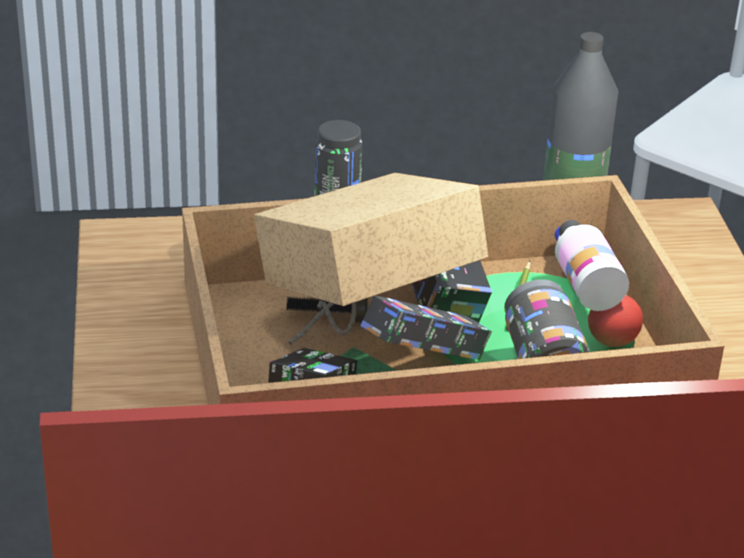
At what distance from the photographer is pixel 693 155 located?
3.17 meters

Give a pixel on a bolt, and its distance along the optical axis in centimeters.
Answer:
(336, 308), 215.3 centimeters

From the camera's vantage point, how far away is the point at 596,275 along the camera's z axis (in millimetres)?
2035

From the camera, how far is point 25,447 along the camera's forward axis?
10.144 ft

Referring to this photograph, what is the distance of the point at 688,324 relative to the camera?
79.73 inches

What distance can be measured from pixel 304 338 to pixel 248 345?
0.242 ft

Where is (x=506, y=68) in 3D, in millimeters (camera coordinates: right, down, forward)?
(363, -570, 4462)

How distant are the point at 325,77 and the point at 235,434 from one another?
2.79 metres

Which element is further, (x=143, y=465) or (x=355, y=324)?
(x=355, y=324)

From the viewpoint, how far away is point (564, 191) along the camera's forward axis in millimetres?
2255

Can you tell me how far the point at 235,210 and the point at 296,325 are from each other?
0.17 metres

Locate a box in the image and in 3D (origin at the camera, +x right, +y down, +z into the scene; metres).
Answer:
[426, 328], at (0.065, 0.059, 1.975)

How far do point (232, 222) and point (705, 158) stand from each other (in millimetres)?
1291

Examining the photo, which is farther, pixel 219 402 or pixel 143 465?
pixel 219 402

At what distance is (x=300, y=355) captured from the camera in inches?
78.10

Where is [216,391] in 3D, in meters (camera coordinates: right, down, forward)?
(-0.178, 0.128, 1.884)

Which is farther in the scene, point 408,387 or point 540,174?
point 540,174

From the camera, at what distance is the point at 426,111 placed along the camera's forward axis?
424.4 cm

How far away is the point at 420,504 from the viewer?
1.77 metres
